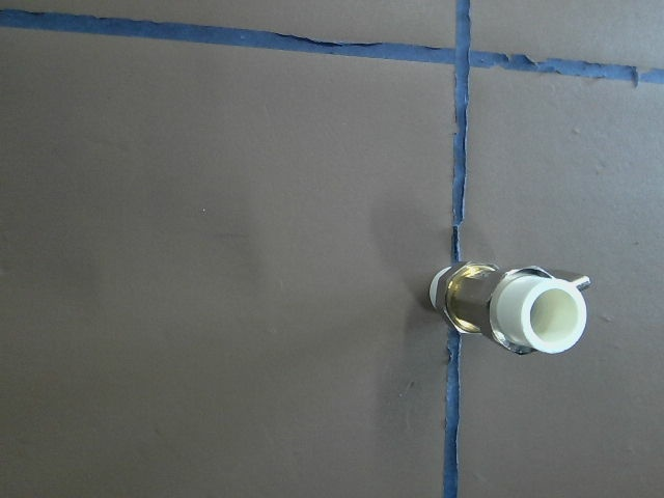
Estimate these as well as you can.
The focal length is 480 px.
Q: distance camera pixel x=28, y=424
Report lengths in centimetres. Roughly is fine.
A: 26
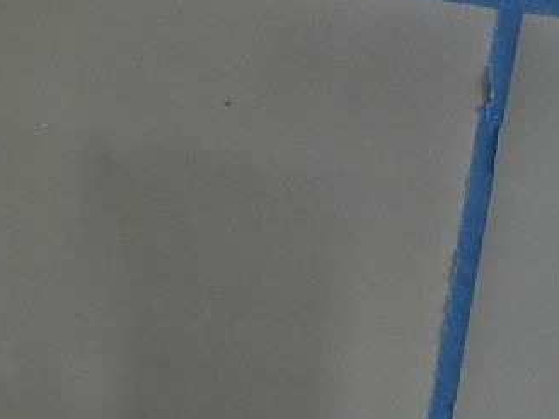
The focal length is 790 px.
Q: distance camera pixel x=145, y=217
Report lengths in centimetres. Roughly is fine.
A: 34
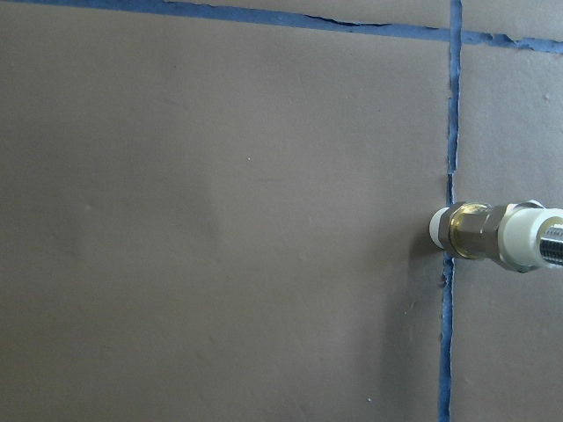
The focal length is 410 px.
Q: distance camera pixel x=154, y=192
Report lengths in centimetres. Roughly is fine.
A: 28
